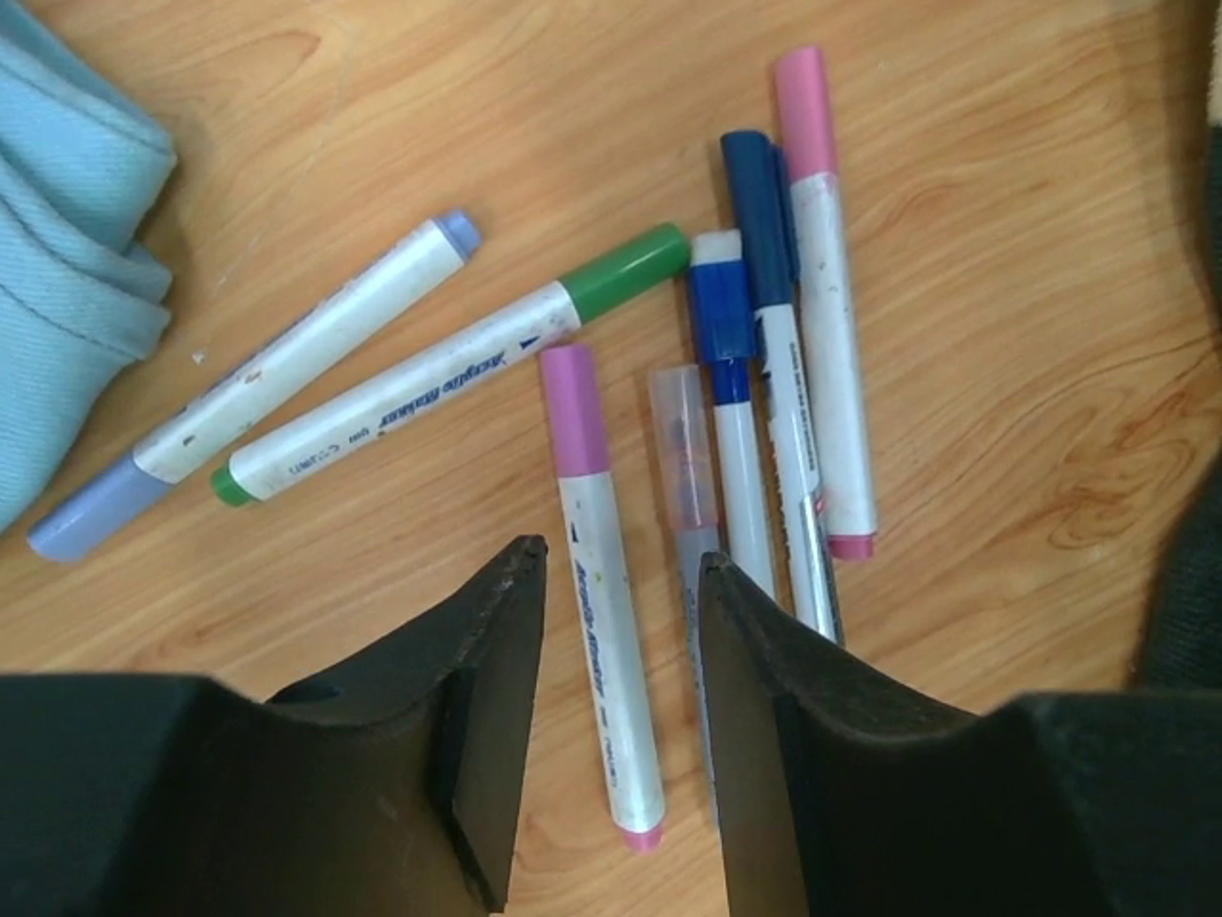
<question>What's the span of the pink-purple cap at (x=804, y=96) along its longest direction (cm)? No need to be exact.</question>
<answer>3</answer>
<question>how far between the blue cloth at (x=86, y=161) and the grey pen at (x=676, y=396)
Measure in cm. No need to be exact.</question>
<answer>13</answer>
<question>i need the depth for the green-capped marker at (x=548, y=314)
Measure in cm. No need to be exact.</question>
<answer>17</answer>
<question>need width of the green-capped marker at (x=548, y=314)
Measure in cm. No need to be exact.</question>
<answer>1</answer>
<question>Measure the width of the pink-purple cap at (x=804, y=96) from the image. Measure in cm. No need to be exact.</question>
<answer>1</answer>
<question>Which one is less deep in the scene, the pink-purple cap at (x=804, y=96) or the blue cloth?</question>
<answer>blue cloth</answer>
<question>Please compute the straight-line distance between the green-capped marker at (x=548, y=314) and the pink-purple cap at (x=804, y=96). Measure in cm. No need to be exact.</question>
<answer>8</answer>
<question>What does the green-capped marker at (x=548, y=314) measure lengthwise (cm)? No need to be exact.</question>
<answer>12</answer>
